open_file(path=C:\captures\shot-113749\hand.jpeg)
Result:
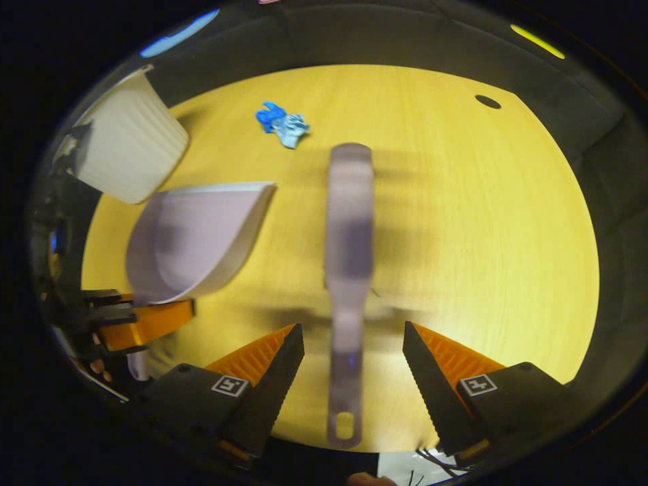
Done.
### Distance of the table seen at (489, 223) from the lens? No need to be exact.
17 cm

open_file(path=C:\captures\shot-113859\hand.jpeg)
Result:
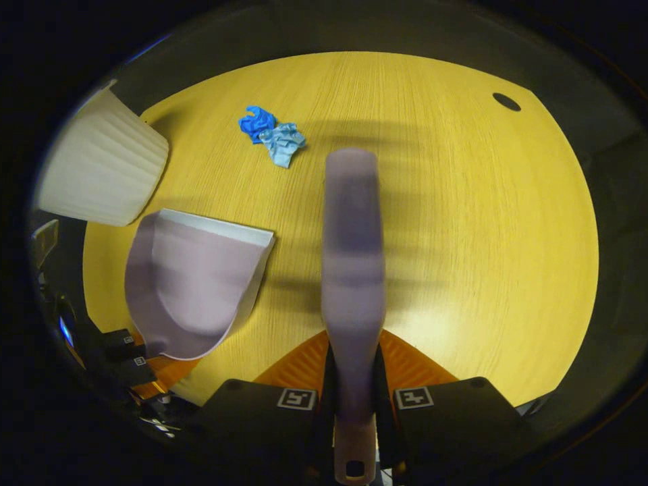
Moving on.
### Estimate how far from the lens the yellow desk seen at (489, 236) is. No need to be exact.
17 cm

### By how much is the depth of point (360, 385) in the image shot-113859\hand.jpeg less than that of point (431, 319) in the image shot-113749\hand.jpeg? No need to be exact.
6 cm

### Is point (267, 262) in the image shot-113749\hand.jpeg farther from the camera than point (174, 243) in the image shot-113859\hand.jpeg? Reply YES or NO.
NO

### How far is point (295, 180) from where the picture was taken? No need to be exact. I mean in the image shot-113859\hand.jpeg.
22 cm

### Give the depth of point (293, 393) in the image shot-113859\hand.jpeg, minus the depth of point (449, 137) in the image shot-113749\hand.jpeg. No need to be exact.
-15 cm

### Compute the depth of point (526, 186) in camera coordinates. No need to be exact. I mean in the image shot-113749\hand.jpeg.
17 cm

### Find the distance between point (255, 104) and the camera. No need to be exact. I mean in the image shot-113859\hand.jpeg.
26 cm

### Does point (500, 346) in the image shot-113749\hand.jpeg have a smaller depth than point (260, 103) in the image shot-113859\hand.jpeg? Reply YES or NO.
YES

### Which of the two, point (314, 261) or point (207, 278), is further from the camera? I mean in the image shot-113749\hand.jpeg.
point (314, 261)

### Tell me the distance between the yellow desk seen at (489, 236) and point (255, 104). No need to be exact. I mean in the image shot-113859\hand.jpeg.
38 cm

